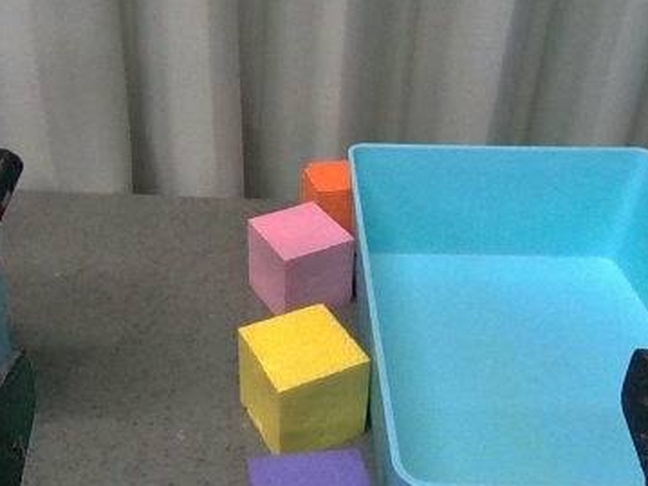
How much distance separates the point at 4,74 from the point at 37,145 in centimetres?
7.5

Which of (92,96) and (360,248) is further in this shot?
(92,96)

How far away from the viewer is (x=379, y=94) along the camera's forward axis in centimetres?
71.6

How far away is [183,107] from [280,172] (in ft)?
0.44

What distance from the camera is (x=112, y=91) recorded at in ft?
2.17

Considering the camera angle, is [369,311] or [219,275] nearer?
[369,311]

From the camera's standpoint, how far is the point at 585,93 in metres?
0.71

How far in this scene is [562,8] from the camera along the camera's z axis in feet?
2.25

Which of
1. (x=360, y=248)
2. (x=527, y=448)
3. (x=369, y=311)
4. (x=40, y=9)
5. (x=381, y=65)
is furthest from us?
(x=381, y=65)

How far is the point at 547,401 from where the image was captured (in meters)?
0.49

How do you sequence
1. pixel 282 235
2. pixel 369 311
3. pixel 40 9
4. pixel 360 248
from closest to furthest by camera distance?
pixel 369 311 → pixel 360 248 → pixel 282 235 → pixel 40 9

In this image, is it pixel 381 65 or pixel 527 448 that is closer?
pixel 527 448

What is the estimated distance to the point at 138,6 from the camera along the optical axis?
637 mm

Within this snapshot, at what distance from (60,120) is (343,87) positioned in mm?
269

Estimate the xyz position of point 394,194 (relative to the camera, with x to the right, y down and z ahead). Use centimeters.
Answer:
(5.7, -4.1, 60.8)

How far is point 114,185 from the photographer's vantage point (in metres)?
0.71

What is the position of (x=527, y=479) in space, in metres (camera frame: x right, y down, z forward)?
(0.118, 0.138, 0.439)

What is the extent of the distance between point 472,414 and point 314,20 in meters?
0.37

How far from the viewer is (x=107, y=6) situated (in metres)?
0.62

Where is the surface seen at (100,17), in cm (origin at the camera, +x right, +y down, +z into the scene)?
(-20.0, -20.2, 61.8)

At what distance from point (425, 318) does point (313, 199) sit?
13.6 centimetres

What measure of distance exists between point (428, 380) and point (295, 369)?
0.419 feet

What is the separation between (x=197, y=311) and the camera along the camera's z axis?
557 millimetres
